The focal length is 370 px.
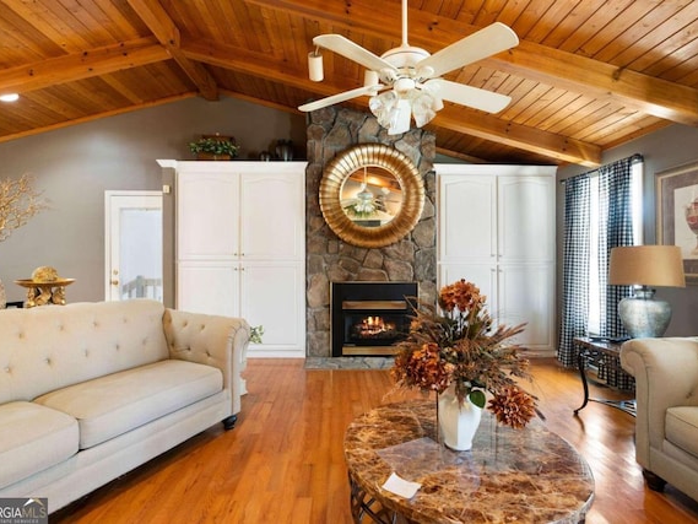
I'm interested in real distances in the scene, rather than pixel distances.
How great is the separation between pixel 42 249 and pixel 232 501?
5.01m

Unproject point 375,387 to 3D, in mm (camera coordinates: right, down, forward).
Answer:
(265, 1203, 3585)

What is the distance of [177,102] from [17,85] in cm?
172

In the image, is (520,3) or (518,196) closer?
(520,3)

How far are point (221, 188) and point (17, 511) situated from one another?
3.44 metres

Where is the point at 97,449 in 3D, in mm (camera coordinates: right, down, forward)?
(-1241, 929, 1893)

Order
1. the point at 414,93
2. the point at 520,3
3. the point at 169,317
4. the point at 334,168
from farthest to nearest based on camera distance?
the point at 334,168 > the point at 169,317 > the point at 520,3 > the point at 414,93

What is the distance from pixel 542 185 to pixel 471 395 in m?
3.90

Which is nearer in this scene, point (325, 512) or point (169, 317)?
point (325, 512)

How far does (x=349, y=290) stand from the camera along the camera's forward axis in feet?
14.2

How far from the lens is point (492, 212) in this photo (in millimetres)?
4491

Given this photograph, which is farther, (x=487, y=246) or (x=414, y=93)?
(x=487, y=246)

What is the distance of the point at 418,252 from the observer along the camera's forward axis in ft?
14.3

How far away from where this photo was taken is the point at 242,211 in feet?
14.6

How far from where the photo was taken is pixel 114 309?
2.68m

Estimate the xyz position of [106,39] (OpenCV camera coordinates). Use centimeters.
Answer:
(-237, -217, 374)

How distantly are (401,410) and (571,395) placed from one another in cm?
229

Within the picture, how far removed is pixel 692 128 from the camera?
9.16ft

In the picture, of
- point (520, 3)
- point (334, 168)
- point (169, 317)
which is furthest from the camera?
point (334, 168)

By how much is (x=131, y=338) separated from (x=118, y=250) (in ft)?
10.2

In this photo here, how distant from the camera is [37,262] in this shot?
204 inches

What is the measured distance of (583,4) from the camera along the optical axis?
2.11 meters

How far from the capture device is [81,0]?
312cm
